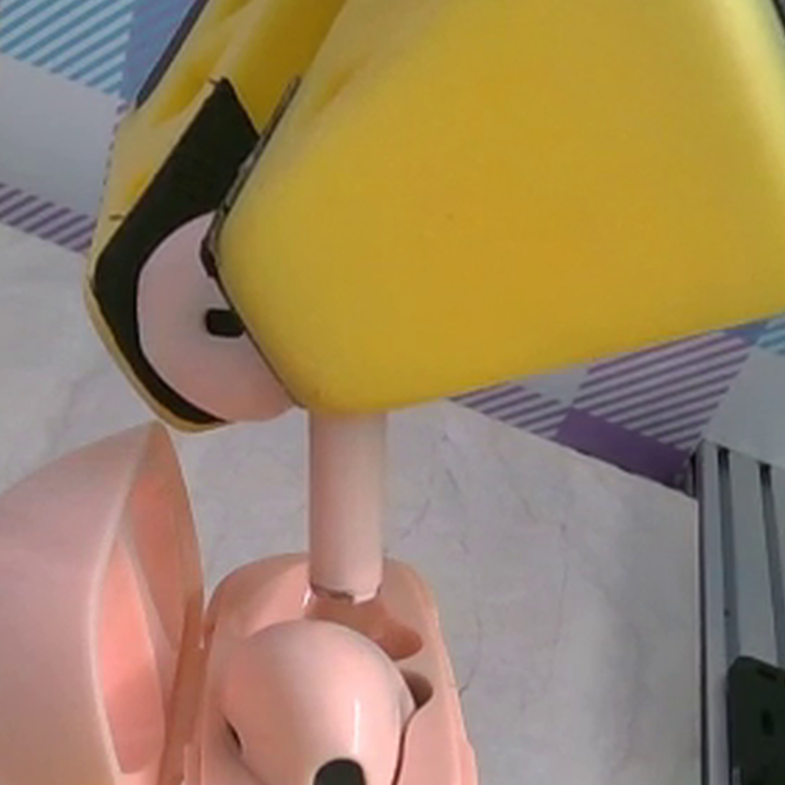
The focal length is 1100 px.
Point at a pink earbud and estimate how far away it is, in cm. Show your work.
Pixel: (314, 702)
Edges: (244, 753), (404, 682)
Apparent span = sqrt((404 - 244)^2 + (753 - 682)^2) = 175 px
Actual span ≈ 1.2 cm
Depth = focal length * actual span / apparent span = 1100 * 1.2 / 175 = 7.5 cm
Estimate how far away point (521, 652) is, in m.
0.53
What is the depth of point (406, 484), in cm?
60.7
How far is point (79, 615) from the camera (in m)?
0.08
